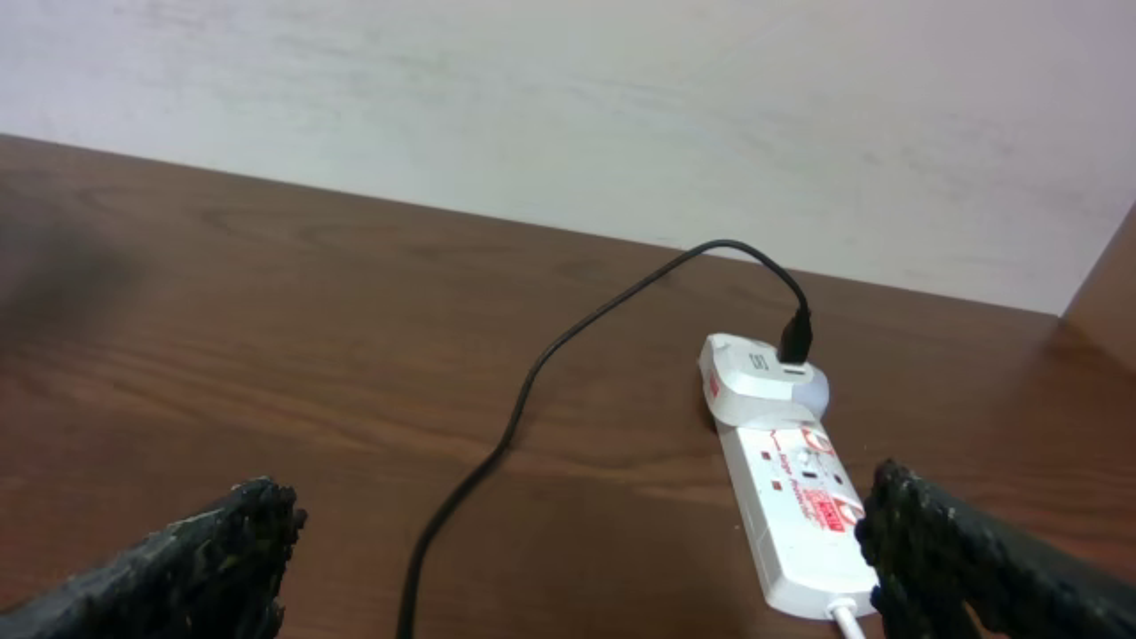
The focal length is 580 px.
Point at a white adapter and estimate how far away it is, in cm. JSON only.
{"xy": [767, 396], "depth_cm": 33.6}
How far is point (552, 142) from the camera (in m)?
0.575
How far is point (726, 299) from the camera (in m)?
0.537
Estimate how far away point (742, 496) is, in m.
0.319
